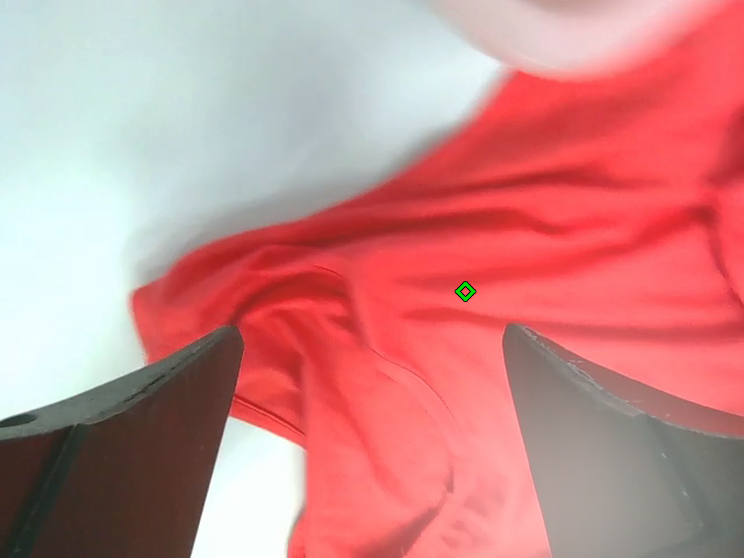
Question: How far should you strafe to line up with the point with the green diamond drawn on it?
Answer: right 1.8 in

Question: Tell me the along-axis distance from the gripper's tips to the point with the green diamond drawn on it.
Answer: 2.3 in

